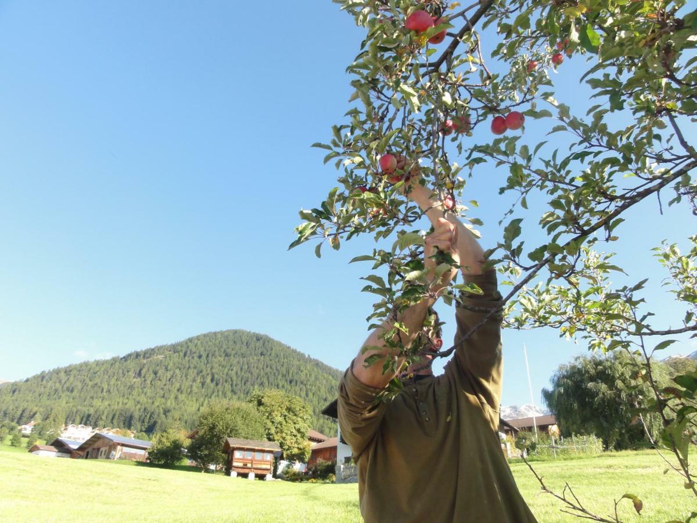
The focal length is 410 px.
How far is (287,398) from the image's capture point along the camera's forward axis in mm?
49594

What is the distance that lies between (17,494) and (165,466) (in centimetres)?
2461

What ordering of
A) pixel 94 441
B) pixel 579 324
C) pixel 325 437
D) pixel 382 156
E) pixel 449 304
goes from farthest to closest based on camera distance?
pixel 325 437 → pixel 94 441 → pixel 579 324 → pixel 382 156 → pixel 449 304

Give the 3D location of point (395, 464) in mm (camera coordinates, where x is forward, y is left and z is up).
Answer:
(1706, -196, -839)

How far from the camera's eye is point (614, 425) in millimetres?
18516

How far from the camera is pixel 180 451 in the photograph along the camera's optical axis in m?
35.3

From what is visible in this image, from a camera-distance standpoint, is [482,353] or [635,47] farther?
[482,353]

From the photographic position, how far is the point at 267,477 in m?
35.4

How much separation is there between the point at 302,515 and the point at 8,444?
8192 centimetres

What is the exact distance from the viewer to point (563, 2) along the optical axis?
1245 mm

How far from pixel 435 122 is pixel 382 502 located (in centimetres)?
145

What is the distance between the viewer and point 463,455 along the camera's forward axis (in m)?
1.60

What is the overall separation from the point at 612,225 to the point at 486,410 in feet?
3.02

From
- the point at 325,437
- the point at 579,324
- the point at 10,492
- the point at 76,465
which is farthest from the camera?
the point at 325,437

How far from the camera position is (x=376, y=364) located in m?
1.40

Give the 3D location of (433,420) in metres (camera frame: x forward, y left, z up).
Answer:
(1.75, -0.36, -0.68)

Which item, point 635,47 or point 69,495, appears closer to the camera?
point 635,47

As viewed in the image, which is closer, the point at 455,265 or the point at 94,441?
the point at 455,265

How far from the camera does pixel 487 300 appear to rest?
5.36ft

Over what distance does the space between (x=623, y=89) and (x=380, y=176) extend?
0.83m

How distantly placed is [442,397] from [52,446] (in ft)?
256

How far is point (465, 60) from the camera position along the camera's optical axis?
5.80 feet

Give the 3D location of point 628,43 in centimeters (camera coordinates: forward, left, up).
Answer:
(120, -82, 64)
